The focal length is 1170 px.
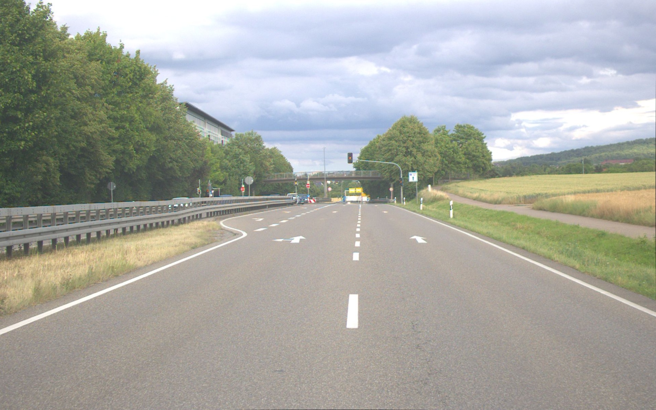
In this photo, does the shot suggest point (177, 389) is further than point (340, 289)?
No

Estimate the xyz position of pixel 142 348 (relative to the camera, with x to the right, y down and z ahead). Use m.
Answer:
(-1.71, 1.37, 10.95)

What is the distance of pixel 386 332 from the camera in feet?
40.4

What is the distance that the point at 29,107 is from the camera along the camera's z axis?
194 feet

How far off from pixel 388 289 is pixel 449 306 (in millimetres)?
2662

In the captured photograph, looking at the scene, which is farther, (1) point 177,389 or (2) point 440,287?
(2) point 440,287

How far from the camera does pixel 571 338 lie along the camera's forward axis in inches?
467

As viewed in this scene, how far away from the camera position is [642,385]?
356 inches

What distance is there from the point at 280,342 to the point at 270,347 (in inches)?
13.8

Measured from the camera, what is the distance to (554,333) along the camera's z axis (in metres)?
12.2

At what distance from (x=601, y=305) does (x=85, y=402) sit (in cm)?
874

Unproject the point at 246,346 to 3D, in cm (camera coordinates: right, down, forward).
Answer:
(-76, 137, 1112)

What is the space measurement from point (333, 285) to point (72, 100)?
1923 inches

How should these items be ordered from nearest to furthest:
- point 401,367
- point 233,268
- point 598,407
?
point 598,407 < point 401,367 < point 233,268

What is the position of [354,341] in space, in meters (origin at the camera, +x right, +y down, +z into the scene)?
(0.28, 1.38, 11.59)

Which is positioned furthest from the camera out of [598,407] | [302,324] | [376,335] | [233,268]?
[233,268]

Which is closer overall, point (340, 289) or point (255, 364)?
point (255, 364)

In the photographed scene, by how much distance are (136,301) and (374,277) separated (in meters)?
5.29

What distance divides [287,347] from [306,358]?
77 cm

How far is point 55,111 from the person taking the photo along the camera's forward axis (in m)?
61.5

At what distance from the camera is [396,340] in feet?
37.9

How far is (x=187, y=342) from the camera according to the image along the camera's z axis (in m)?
11.3

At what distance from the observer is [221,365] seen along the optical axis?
32.8ft
